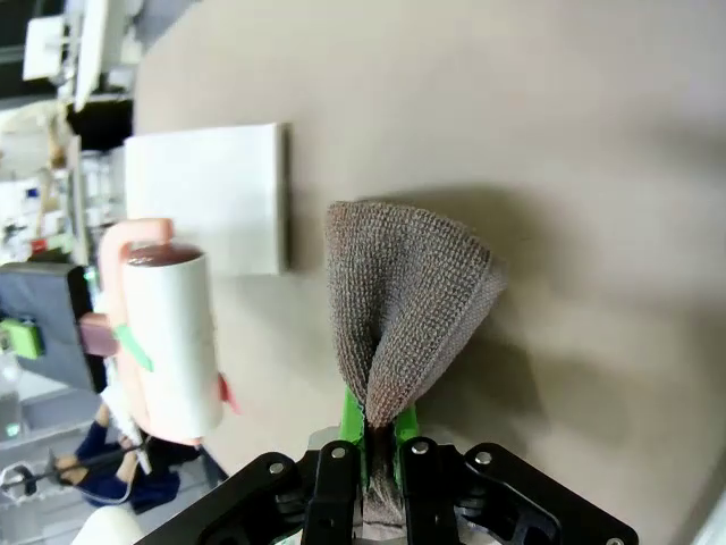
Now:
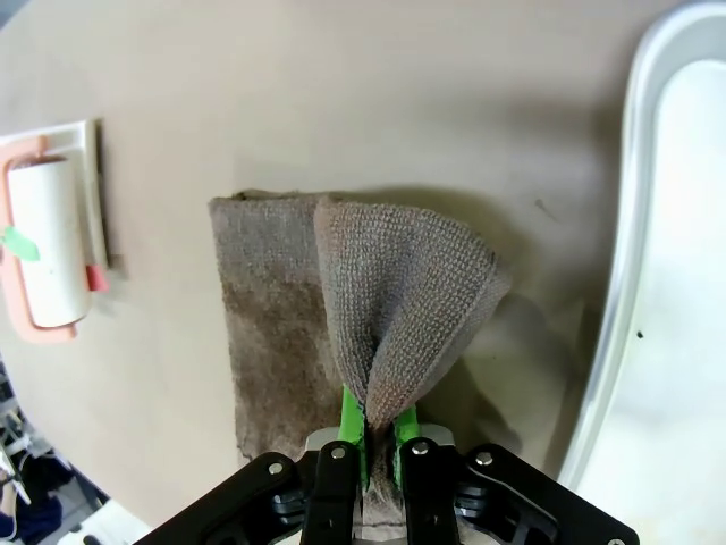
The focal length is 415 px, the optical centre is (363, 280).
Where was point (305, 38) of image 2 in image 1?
[506, 61]
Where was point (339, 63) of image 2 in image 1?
[542, 89]
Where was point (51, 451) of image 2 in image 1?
hidden
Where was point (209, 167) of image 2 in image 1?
[405, 183]
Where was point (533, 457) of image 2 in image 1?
[682, 508]
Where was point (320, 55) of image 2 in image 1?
[522, 80]
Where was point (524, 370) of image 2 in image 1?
[694, 420]
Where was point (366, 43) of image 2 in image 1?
[569, 71]
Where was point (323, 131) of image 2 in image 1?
[527, 158]
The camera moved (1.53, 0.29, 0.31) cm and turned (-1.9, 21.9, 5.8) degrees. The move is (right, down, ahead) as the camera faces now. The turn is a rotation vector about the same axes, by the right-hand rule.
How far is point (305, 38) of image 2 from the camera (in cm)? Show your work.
Match in image 1: (506, 61)
Lens distortion: too large to triangulate
Depth by eye ≈ 15.4 cm
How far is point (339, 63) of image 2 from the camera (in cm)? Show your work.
Match in image 1: (542, 89)
Lens distortion: too large to triangulate
Depth by eye ≈ 15.2 cm
